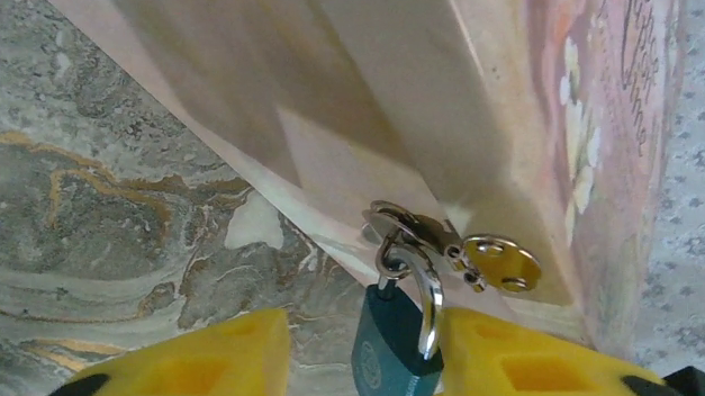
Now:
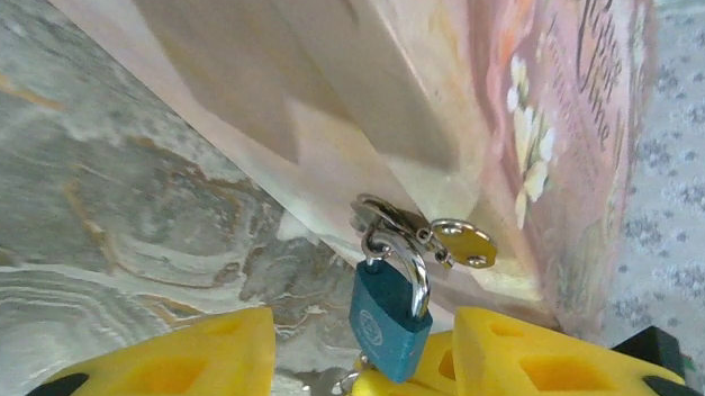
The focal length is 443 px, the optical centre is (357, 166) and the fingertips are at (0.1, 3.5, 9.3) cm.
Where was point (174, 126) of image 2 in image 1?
[57, 113]
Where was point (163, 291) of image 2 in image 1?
[63, 332]
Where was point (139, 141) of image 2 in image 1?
[1, 136]
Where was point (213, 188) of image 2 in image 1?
[126, 192]
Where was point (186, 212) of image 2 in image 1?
[87, 226]
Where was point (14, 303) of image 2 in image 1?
out of view
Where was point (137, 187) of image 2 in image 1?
[4, 199]
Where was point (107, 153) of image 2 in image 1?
out of view
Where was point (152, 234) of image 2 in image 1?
[37, 260]
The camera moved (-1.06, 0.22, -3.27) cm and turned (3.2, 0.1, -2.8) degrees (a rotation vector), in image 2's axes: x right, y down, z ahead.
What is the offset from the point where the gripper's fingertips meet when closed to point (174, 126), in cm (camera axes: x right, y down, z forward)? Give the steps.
In image 1: (57, 113)
Lens distortion: small
Corrected for the turn = (57, 113) rotated by (-3.2, -0.1, 2.8) degrees = (60, 123)
Shift in x = 60 - 174 = -114 px
Pixels from centre = 60 - 357 = -297 px
Depth = (focal length · move right - pixels from centre · move ahead) / shift = (443 · (-1.06) - (-297) · (-3.27)) / (-114) = (-469.58 - 971.19) / (-114) = -1440.77 / (-114) = 12.6 cm
Right of the camera = (x - centre x) · depth / focal length = (174 - 357) · 12.6 / 443 = -5.2 cm
Down from the camera = (y - centre y) · depth / focal length = (126 - 166) · 12.6 / 443 = -1.1 cm
Offset = (right, down, depth) - fingertips = (-5.2, -1.1, 12.6) - (0.1, 3.5, 9.3) = (-5.3, -4.6, 3.3) cm
Would the fingertips close on that exact spot? no
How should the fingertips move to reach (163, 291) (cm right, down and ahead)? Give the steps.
In image 1: (63, 332)
Lens distortion: small
Corrected for the turn = (63, 332) rotated by (-3.2, -0.1, 2.8) degrees = (47, 346)
Shift in x = 47 - 163 = -116 px
Pixels from centre = 47 - 357 = -310 px
Depth = (focal length · move right - pixels from centre · move ahead) / shift = (443 · (-1.06) - (-310) · (-3.27)) / (-116) = (-469.58 - 1013.7) / (-116) = -1483.28 / (-116) = 12.8 cm
Right of the camera = (x - centre x) · depth / focal length = (163 - 357) · 12.8 / 443 = -5.6 cm
Down from the camera = (y - centre y) · depth / focal length = (291 - 166) · 12.8 / 443 = 3.6 cm
Offset = (right, down, depth) - fingertips = (-5.6, 3.6, 12.8) - (0.1, 3.5, 9.3) = (-5.7, 0.1, 3.5) cm
Would the fingertips close on that exact spot? no
